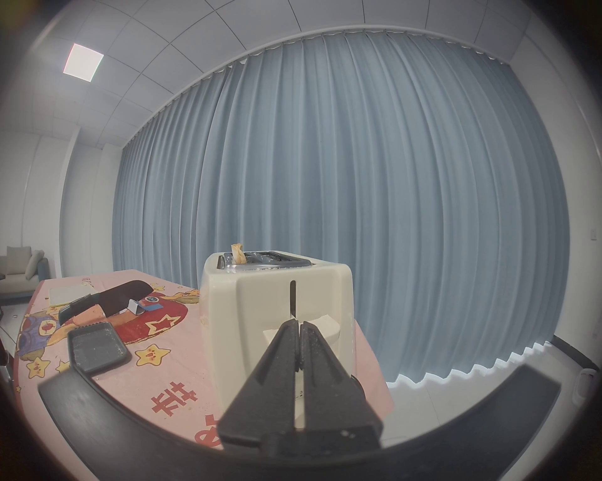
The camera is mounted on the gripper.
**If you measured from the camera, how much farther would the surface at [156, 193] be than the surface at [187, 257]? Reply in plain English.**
I'd say 19.0 cm.

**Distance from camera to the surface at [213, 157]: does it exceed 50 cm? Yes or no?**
Yes.

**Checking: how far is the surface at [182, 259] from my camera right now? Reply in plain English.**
Depth: 116.3 cm.

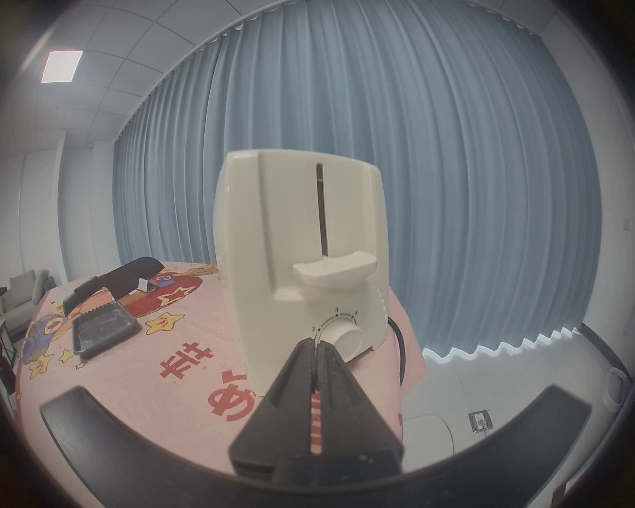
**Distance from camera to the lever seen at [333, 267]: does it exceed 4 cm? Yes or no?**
Yes.

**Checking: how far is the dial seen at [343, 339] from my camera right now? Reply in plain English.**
Depth: 10.0 cm.

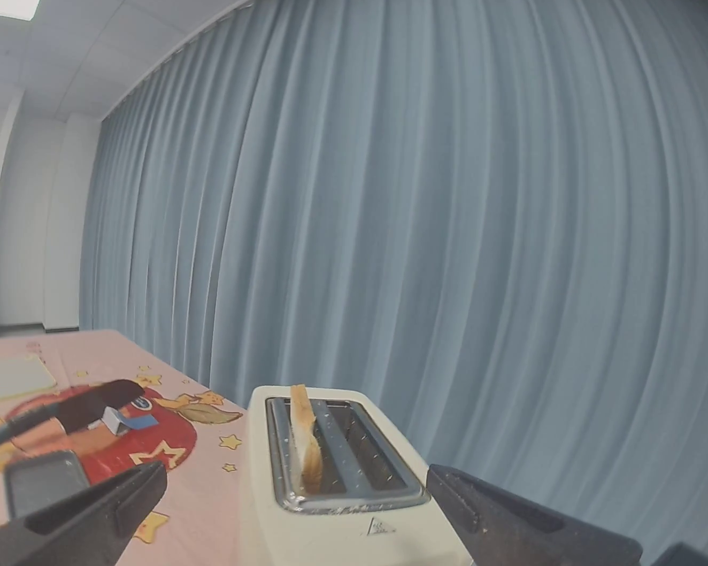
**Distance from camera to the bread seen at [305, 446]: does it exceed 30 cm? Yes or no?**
No.

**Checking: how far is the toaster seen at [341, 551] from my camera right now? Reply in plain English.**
Depth: 8.9 cm.

